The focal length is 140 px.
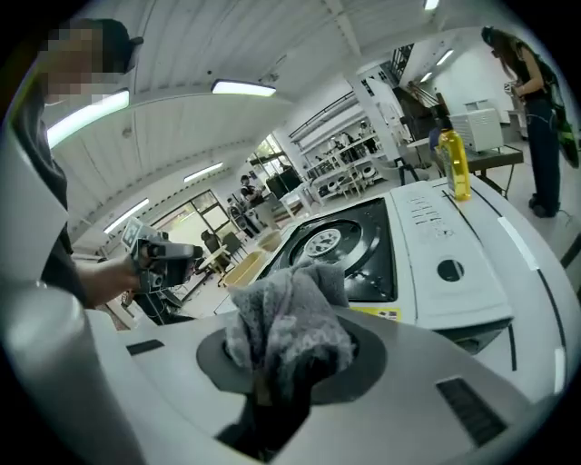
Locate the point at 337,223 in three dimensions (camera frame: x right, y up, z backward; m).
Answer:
(0.090, 0.021, -0.270)

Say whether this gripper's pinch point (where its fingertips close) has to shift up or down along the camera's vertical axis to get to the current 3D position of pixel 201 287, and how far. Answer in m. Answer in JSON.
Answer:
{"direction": "down", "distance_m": 1.571}

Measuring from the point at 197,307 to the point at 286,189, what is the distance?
350.2 cm

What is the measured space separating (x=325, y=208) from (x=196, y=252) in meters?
3.37

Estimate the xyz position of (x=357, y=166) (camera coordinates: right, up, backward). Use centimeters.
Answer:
(152.2, 160.4, -288.8)

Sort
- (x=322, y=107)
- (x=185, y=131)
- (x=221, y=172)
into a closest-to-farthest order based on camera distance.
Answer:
(x=185, y=131)
(x=221, y=172)
(x=322, y=107)

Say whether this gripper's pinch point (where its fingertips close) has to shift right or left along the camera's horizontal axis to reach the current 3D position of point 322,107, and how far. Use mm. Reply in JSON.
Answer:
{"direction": "right", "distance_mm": 1768}

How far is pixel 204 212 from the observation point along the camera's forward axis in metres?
4.82

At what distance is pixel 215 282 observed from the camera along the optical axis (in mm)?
3231

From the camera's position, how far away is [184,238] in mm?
4191

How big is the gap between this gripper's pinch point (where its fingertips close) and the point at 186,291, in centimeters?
520.7

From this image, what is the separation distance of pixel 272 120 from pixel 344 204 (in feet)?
11.18

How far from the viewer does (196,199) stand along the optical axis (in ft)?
15.16

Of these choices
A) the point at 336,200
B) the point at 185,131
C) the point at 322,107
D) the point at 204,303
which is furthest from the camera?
the point at 322,107

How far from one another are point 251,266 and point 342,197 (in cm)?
339.2

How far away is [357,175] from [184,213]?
563.0 centimetres

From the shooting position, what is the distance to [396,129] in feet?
12.35

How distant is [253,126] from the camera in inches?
132.12

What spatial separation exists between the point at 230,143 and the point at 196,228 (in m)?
3.21

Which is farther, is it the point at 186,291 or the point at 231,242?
the point at 186,291

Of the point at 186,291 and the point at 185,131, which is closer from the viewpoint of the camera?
the point at 185,131

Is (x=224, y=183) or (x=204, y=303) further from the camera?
(x=224, y=183)

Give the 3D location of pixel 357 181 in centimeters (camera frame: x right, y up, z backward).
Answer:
(145.7, 120.6, -283.6)

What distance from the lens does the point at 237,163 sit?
202.62 inches

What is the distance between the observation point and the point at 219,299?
2424 mm

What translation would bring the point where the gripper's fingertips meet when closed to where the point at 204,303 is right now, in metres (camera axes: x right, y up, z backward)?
(-1.990, -1.520, -2.498)

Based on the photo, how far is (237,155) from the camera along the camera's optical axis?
14.792 ft
